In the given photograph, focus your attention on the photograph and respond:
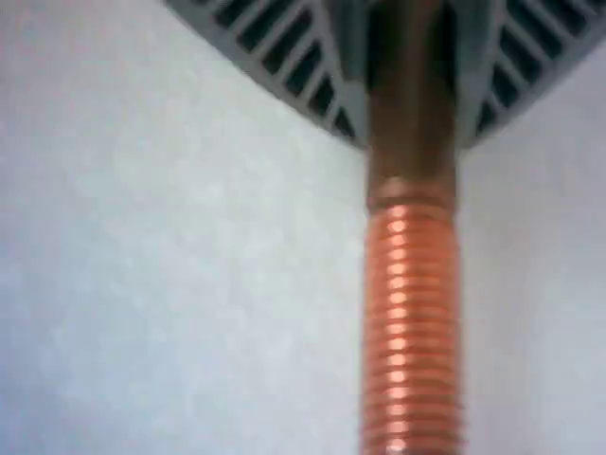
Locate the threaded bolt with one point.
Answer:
(413, 332)

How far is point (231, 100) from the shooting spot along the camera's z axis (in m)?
0.135

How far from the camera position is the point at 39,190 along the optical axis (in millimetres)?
144

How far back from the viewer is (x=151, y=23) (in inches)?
4.91

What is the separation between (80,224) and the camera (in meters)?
0.148
